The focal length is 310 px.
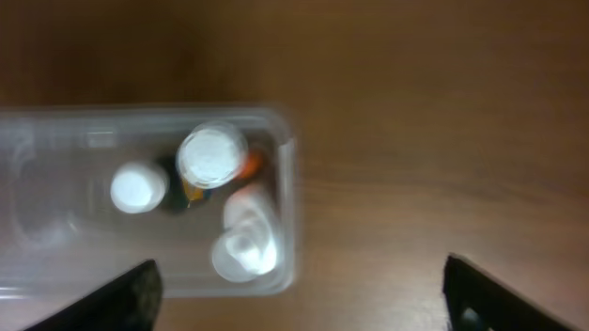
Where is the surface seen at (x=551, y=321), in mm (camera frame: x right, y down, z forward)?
(51, 31, 61)

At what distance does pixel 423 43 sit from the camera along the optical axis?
0.320 m

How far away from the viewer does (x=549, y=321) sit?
0.061m

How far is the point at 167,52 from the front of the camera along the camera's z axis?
326mm

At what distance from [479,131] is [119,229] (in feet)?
1.302

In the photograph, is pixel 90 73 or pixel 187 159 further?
pixel 90 73

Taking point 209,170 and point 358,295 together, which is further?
point 358,295

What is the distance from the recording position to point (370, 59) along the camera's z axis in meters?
0.321

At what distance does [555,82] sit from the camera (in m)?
0.316

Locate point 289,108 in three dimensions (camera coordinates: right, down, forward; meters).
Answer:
(-0.005, -0.060, 0.322)

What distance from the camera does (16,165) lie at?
12.98 inches

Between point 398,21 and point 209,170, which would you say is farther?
point 398,21

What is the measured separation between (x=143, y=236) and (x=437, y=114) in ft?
1.111

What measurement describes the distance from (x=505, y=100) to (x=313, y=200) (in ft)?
0.742

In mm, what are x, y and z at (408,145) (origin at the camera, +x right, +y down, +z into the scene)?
(119, -21, 319)

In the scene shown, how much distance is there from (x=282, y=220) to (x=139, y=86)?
0.693 feet

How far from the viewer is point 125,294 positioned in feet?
0.242

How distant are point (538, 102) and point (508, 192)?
0.324 feet

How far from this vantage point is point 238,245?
0.199m

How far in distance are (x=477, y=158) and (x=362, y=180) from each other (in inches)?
4.80

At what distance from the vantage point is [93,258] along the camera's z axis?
32.7 centimetres
